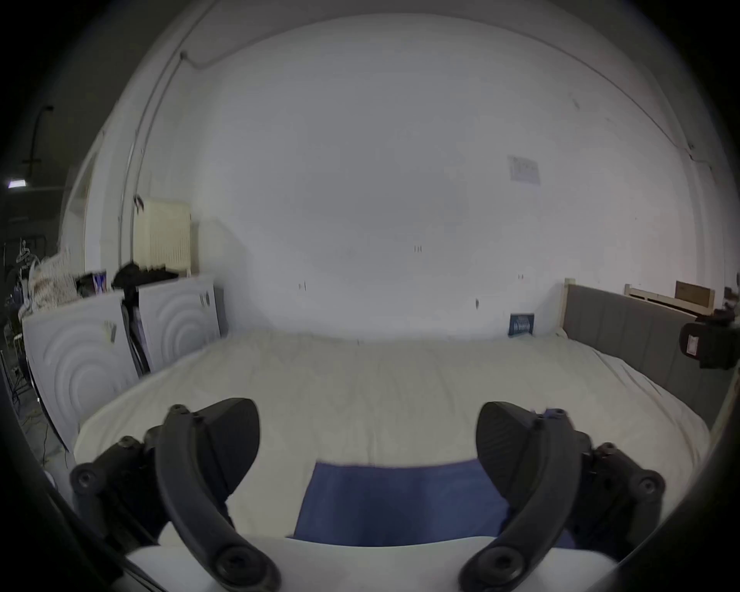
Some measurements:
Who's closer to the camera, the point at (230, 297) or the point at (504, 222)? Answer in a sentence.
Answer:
The point at (504, 222) is closest.
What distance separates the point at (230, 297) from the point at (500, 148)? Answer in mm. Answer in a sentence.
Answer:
The distance is about 1965 mm.
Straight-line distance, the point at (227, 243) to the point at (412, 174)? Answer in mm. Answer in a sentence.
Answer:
They're about 1227 mm apart.
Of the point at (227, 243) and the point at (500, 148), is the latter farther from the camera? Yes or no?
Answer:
no
